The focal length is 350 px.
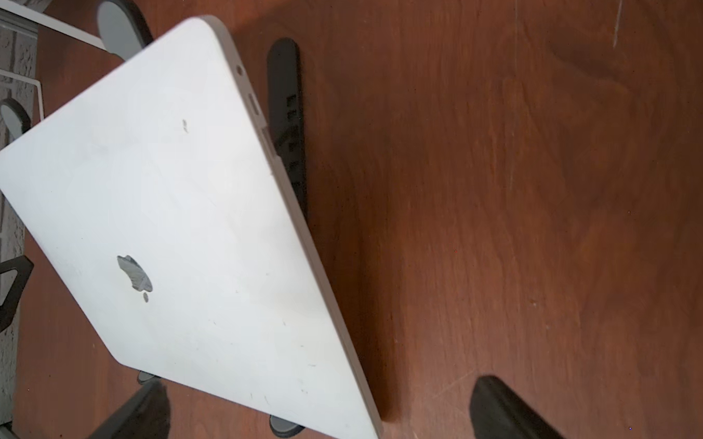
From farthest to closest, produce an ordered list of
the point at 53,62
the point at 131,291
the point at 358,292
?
1. the point at 53,62
2. the point at 131,291
3. the point at 358,292

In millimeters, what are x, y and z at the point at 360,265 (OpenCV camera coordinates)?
(5, 26, 225)

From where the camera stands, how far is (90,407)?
41.2 centimetres

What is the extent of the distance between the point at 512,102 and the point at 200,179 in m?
0.16

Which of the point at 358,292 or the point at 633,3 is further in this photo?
the point at 358,292

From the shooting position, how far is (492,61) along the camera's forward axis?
7.39 inches

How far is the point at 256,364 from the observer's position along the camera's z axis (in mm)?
213

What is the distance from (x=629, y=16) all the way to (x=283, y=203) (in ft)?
0.56

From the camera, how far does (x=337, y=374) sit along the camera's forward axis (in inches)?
7.16

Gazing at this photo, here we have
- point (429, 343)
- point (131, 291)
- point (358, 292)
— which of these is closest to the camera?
point (429, 343)

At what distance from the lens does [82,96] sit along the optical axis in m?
0.17

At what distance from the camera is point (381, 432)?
0.20m

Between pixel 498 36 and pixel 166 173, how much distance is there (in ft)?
0.61

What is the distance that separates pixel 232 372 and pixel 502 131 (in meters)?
0.21

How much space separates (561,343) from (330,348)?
0.346ft

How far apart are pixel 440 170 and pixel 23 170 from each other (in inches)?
11.69

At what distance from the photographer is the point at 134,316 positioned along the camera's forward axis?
268 mm

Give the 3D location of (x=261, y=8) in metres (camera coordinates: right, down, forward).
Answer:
(-0.078, -0.169, 0.286)

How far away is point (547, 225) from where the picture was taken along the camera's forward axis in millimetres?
173

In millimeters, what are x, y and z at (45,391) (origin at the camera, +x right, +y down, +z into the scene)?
(-448, 235, 488)

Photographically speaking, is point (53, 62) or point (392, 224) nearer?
point (392, 224)

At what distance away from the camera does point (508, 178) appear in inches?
7.17

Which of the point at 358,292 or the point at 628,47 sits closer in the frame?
the point at 628,47
